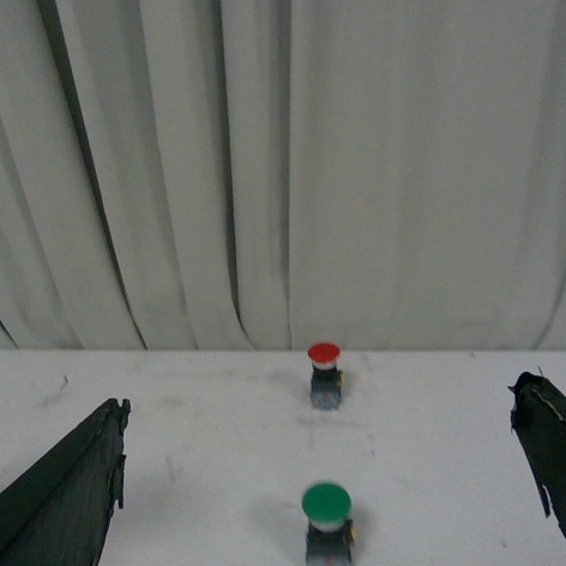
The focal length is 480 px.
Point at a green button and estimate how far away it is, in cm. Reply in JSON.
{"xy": [325, 500], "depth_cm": 37.3}
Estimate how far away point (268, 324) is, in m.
0.688
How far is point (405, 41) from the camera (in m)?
0.478
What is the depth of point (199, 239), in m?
0.614
